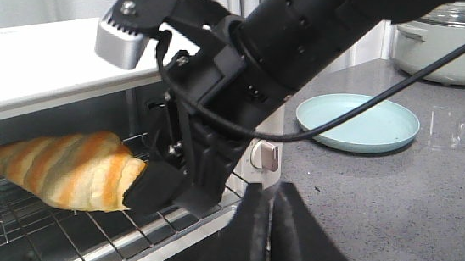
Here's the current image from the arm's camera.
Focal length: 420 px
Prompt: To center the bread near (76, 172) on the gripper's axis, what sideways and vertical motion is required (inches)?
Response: left 6.2 in; down 4.4 in

